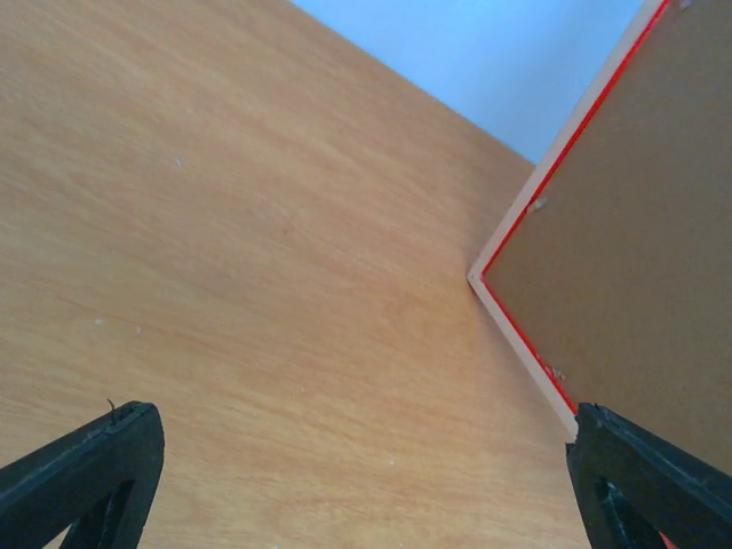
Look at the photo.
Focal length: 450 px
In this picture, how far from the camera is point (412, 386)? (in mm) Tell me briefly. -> The estimated depth of point (412, 386) from the camera is 414 mm.
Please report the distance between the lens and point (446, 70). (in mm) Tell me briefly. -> The camera sees point (446, 70) at a depth of 613 mm.
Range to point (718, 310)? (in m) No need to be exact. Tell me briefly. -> Relative to the camera, point (718, 310) sits at a depth of 0.28 m.
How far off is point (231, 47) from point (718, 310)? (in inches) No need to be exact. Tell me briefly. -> The straight-line distance between point (718, 310) and point (231, 47) is 19 in.
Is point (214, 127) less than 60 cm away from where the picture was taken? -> yes
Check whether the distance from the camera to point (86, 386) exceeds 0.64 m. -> no
